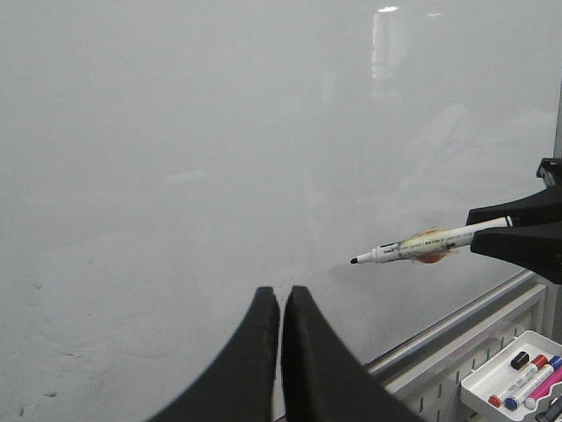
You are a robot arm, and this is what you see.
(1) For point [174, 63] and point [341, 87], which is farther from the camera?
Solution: Point [341, 87], I'd say.
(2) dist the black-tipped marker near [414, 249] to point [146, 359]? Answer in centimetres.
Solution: My estimate is 21.2 centimeters.
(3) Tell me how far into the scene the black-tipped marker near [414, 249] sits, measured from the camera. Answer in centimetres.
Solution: Estimated at 33.9 centimeters.
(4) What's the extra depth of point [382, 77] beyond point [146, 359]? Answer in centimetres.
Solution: 8.0 centimeters behind.
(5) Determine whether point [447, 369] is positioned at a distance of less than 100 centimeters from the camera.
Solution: Yes
